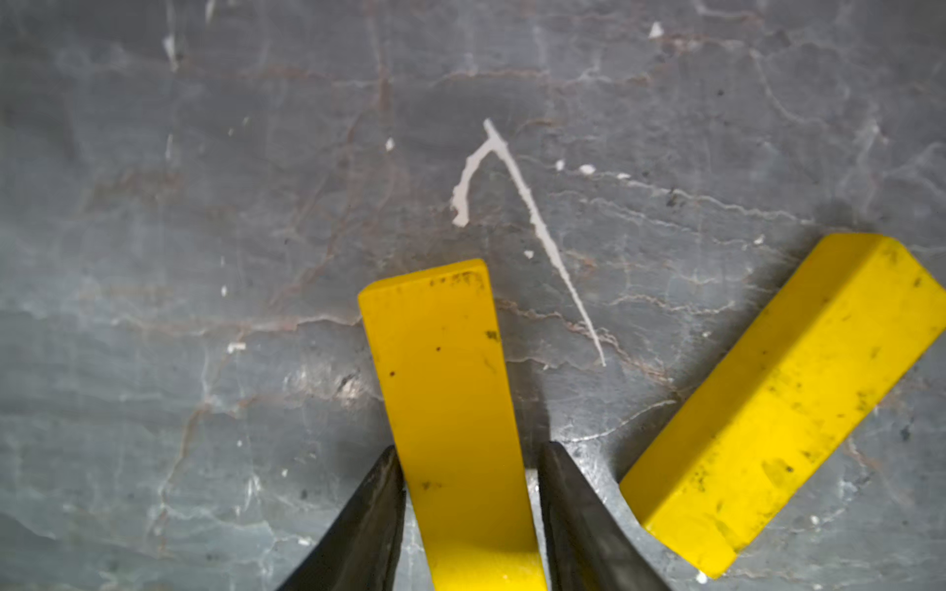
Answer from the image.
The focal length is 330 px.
Relative to where the gripper currently aims, the yellow block @ (839, 335) lies 9.0 cm to the right and 4.1 cm up.
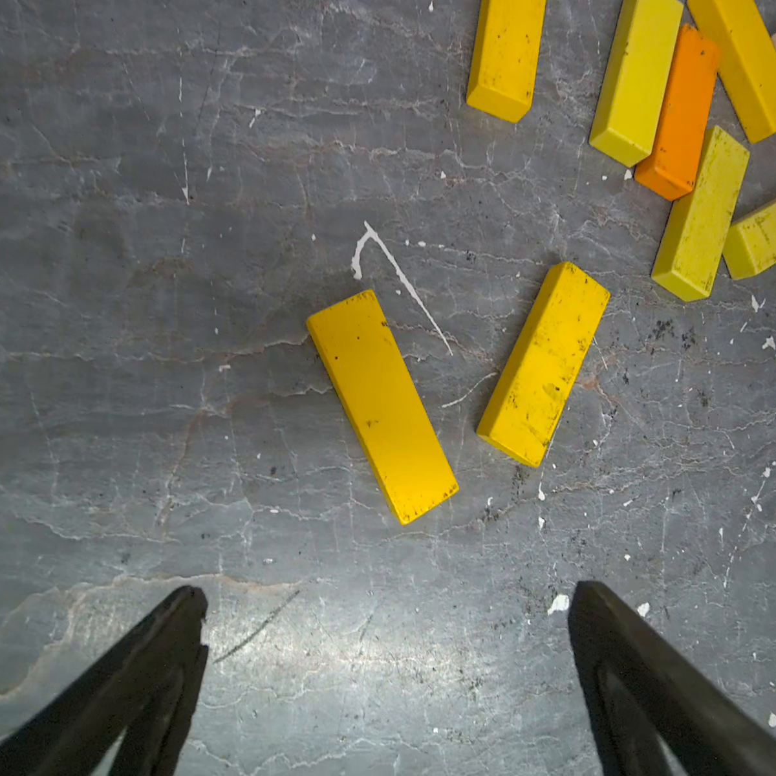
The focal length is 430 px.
Relative to where the gripper currently aims, the yellow wooden block @ (768, 235) lies 21.7 cm to the right and 4.1 cm up.
